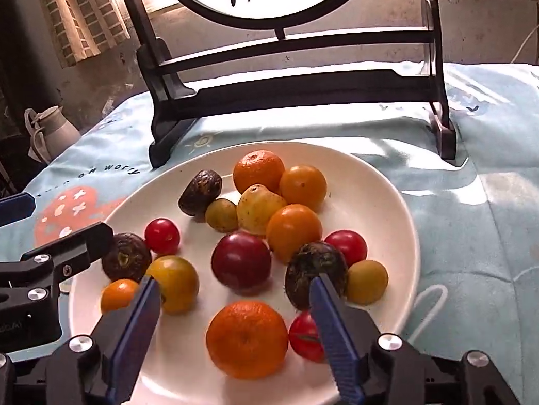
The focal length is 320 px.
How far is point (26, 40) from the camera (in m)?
1.145
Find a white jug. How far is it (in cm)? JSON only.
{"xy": [50, 130], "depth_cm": 86.9}
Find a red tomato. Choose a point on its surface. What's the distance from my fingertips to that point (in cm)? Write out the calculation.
Where the fingertips would meet: at (240, 288), depth ≈ 12.9 cm
Red tomato: at (162, 237), depth ≈ 24.8 cm
Forward = object depth - fingertip depth = 24.8 - 12.9 = 11.9 cm
Right of the fingertips ≈ -6.1 cm
Down from the fingertips ≈ -0.7 cm
Total distance = √(forward² + right² + down²) = √(11.9² + (-6.1)² + (-0.7)²) = 13.4 cm
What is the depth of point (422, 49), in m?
0.755
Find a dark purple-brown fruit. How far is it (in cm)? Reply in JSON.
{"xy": [317, 259], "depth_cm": 17.7}
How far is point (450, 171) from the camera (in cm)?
24.8
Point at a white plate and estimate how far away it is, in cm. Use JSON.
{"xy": [182, 393], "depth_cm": 16.3}
